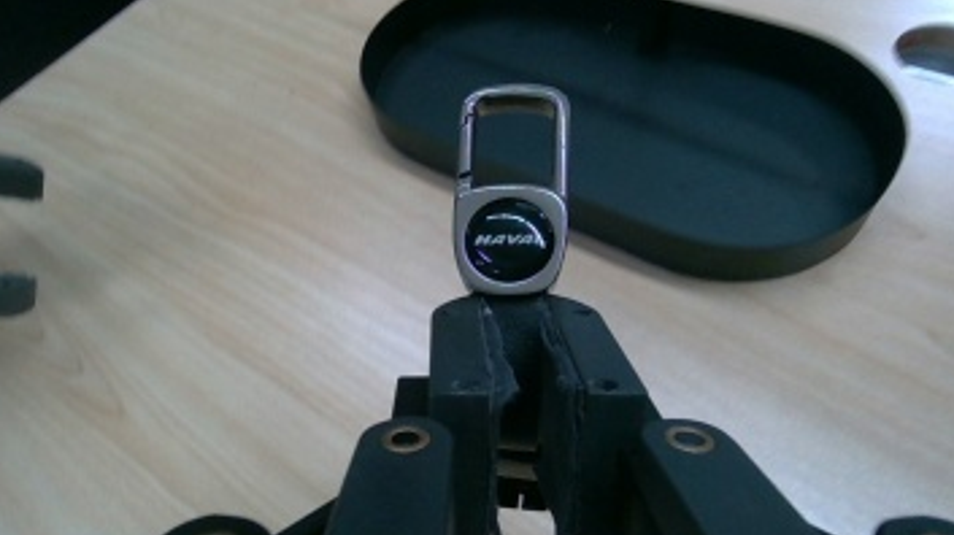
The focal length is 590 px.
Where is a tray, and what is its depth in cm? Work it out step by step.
Location: (739, 125)
Edge pixels: (365, 42), (881, 193)
Size in pixels = sqrt((881 - 365)^2 + (193 - 42)^2) = 538 px
Real size: about 30.0 cm
Depth = focal length * real size / size in pixels = 590 * 30.0 / 538 = 32.9 cm
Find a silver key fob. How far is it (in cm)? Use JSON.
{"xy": [512, 220], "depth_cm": 11.8}
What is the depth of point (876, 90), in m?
0.29
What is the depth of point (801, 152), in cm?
30.5
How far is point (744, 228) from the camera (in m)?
0.29
